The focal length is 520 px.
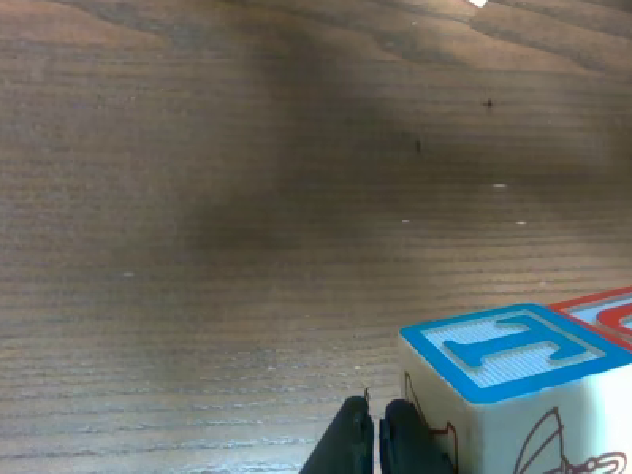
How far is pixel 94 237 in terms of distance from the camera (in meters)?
0.185

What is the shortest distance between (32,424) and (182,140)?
0.346 ft

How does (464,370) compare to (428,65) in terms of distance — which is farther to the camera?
(428,65)

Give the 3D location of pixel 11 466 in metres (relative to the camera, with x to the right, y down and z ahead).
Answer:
(-0.094, 0.072, 0.172)

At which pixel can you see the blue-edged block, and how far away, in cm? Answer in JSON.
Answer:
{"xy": [513, 360], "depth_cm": 8.0}

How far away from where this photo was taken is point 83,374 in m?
0.179

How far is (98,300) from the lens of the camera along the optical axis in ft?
0.599

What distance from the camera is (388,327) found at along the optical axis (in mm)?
193

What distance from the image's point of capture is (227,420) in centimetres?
18.1

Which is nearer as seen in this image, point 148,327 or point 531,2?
point 148,327

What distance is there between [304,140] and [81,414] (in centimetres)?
12.1

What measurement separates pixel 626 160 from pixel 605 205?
0.97 inches

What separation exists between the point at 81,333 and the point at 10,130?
7.3cm

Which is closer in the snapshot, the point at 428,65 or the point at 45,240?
the point at 45,240

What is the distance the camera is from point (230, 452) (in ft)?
0.590

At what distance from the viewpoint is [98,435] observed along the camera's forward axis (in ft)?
0.578

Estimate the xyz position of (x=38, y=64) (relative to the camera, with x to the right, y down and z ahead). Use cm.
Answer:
(-9.5, -6.0, 19.2)

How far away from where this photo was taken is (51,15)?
195 mm
